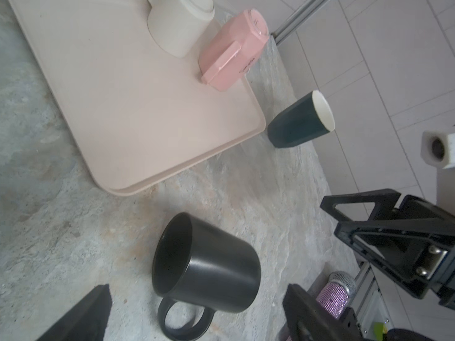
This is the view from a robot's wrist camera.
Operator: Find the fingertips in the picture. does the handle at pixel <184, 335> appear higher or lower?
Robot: The handle at pixel <184, 335> is lower in the picture.
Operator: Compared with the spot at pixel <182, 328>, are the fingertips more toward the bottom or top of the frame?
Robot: The fingertips are nearer the top of the frame than the spot at pixel <182, 328>.
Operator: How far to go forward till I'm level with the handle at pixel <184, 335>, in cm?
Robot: For the fingertips to be even with the handle at pixel <184, 335>, the arm must advance 6.8 cm.
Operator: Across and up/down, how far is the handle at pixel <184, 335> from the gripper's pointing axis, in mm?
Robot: To center the handle at pixel <184, 335> on the tool axis, the gripper moves 16 mm to the left and 170 mm down.
